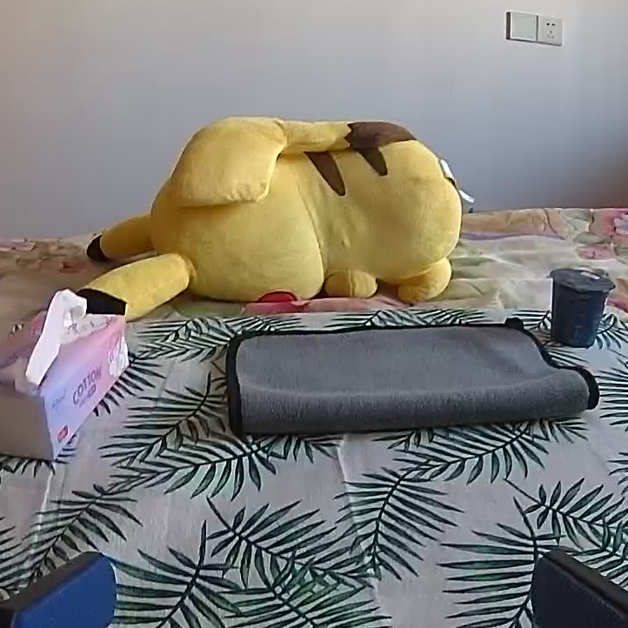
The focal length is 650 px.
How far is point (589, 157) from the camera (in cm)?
161.5
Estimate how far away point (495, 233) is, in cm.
95.5
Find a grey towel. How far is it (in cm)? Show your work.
Location: (401, 382)
Opposite edges: (228, 385), (584, 371)
Apparent size = sqrt((584 - 228)^2 + (385 - 371)^2) = 356 px
Physical size ≈ 27.0 cm
Distance from the camera = focal length * physical size / apparent size = 650 * 27.0 / 356 = 49.3 cm
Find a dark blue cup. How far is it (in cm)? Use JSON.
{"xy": [579, 308], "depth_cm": 56.7}
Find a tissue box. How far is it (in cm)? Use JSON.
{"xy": [44, 389], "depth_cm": 39.3}
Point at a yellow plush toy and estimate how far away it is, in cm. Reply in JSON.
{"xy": [314, 215], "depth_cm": 69.9}
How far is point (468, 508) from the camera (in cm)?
37.5
